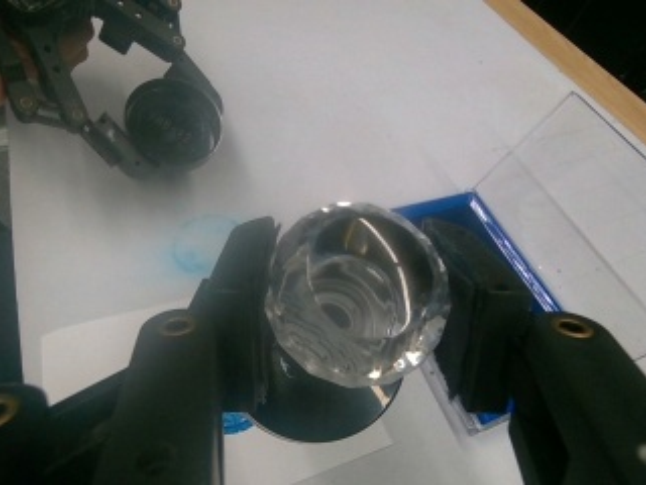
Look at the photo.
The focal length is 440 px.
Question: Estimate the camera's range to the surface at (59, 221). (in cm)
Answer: 25.4 cm

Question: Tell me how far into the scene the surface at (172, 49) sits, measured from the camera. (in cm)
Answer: 25.1 cm

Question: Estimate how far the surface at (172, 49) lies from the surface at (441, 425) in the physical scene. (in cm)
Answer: 25.3 cm

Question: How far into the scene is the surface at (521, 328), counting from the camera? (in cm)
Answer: 7.5 cm

